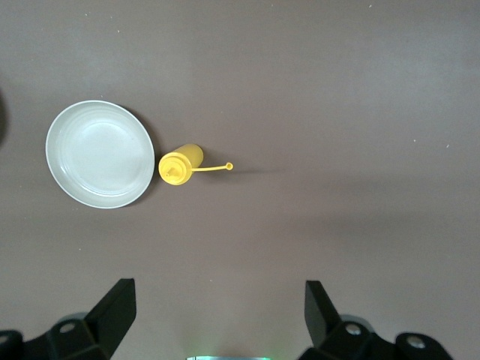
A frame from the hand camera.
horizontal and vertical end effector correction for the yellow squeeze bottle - left 7.5 centimetres, then up 5.4 centimetres
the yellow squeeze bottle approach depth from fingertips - 24.4 centimetres
